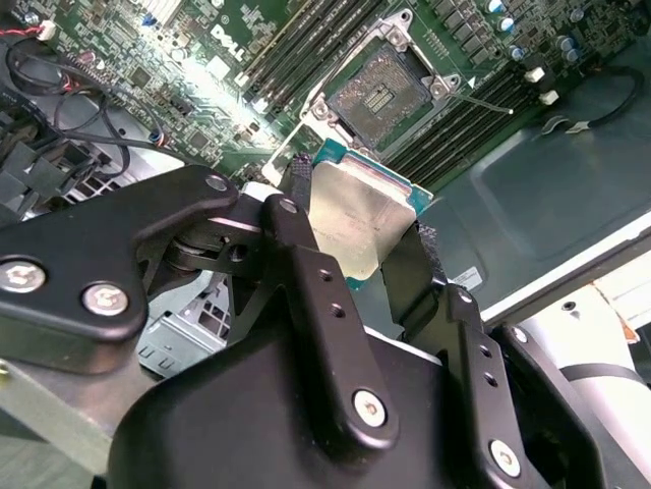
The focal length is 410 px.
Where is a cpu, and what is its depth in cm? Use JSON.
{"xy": [362, 219], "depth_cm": 14.6}
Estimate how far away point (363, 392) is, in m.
0.07
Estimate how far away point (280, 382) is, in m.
0.07
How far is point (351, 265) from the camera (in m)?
0.16
